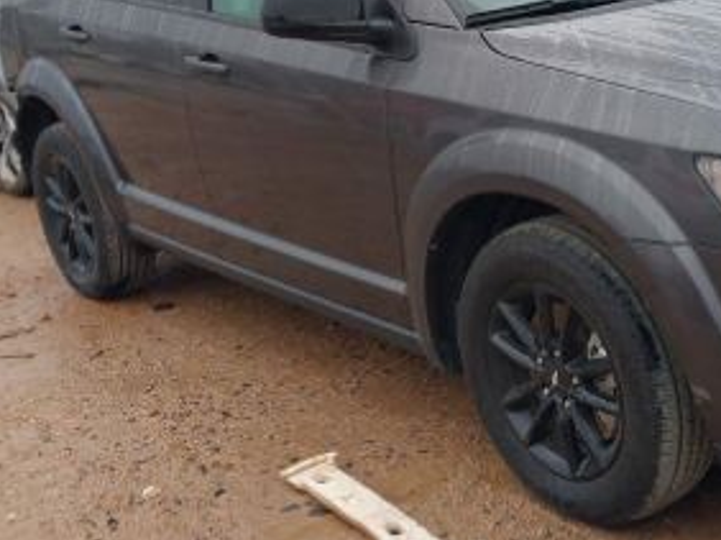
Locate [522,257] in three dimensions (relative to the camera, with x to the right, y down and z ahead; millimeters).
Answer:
(394, -31, 3190)

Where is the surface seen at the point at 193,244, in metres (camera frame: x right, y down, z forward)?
(-0.59, -0.09, 4.82)

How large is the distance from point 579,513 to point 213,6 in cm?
210

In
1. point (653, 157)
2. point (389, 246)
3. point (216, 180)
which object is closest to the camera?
point (653, 157)

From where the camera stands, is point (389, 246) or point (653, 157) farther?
point (389, 246)

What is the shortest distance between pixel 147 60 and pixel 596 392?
2.27m

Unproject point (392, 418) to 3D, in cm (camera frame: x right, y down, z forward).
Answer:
(11, 47, 427)

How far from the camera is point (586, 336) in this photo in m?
3.20

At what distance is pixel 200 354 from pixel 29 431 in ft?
2.40

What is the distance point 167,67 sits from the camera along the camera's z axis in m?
4.59

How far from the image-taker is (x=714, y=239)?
272 cm

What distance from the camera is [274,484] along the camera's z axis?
13.0 feet

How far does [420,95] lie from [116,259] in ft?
8.04

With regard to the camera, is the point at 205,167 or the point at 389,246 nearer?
the point at 389,246

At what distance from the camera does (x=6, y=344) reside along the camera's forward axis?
565 centimetres

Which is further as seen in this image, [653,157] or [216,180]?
[216,180]

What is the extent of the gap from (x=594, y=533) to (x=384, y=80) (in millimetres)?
1315

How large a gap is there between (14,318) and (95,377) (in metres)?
1.08

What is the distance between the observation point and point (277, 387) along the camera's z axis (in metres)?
4.69

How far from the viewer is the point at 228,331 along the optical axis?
5346mm

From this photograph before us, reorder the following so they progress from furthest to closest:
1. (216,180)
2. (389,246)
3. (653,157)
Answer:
(216,180), (389,246), (653,157)

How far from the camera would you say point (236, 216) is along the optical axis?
14.6 ft

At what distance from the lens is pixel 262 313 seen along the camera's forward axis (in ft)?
18.0
